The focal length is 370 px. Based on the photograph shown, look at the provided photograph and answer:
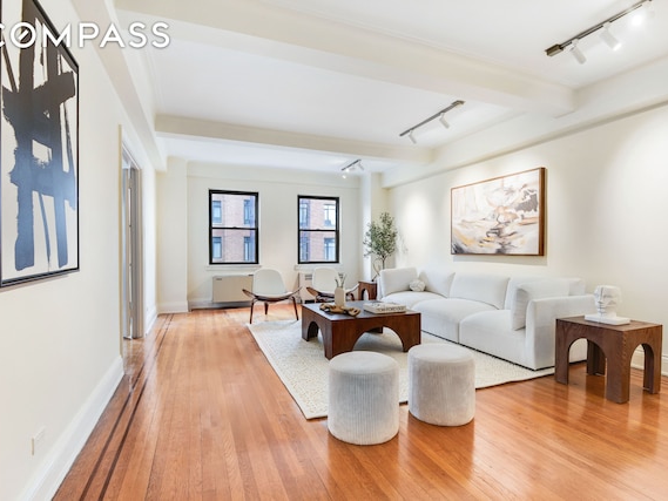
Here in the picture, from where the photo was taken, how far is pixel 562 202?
162 inches

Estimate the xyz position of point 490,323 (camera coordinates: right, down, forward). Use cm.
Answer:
(159, 74, 380)

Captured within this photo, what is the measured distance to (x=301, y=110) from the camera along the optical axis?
433 centimetres

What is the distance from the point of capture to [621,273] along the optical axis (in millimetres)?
3577

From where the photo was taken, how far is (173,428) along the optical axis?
232 centimetres

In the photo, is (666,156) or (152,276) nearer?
(666,156)

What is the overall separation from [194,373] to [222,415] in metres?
0.96

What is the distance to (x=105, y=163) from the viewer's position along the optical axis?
9.16 ft

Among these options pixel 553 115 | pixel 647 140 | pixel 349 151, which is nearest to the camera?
pixel 647 140

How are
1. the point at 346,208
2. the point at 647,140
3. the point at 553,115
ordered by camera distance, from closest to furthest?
1. the point at 647,140
2. the point at 553,115
3. the point at 346,208

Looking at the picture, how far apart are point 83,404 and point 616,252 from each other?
179 inches

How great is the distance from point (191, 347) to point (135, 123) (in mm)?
2440

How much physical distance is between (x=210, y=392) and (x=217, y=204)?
15.9 ft

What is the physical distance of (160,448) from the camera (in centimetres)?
209

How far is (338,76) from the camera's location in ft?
11.4

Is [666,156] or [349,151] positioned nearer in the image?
[666,156]

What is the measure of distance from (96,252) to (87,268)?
241mm

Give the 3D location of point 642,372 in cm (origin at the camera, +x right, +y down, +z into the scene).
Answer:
(277, 109, 335)

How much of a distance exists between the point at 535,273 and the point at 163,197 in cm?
578

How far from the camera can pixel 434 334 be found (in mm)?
4631

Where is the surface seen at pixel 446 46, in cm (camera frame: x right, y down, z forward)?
(90, -164, 299)

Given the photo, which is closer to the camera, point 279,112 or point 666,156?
point 666,156

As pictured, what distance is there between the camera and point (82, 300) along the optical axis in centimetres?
228
